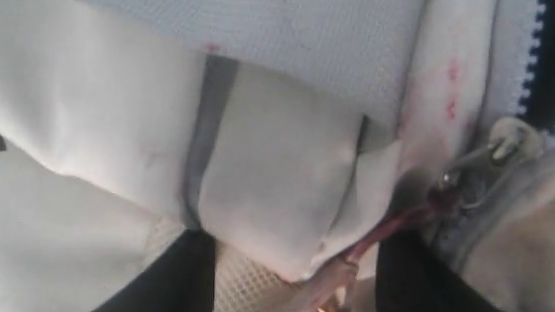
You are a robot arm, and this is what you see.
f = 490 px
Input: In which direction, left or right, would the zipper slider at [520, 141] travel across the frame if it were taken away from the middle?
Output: Right.
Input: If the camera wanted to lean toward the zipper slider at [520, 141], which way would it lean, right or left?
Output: Right.
